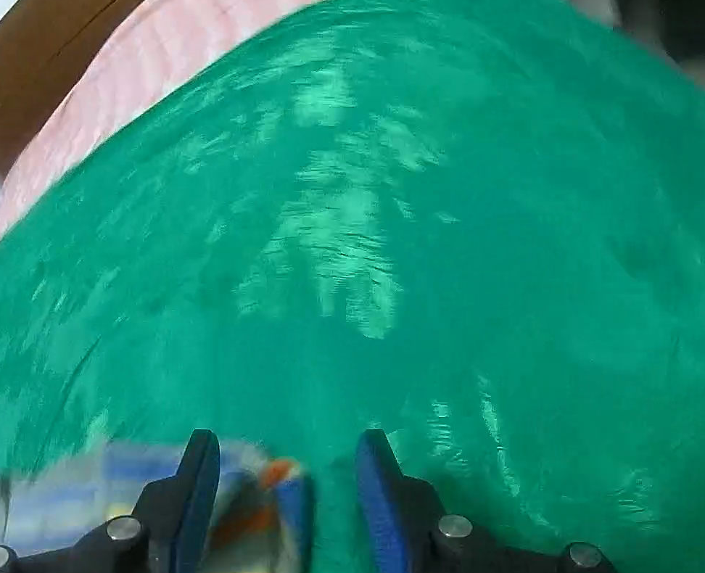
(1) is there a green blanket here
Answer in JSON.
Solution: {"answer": true}
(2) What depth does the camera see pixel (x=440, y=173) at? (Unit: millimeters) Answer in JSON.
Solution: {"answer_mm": 277}
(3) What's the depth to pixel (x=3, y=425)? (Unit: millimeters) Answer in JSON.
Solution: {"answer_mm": 352}
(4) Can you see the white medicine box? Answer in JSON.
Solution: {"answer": false}
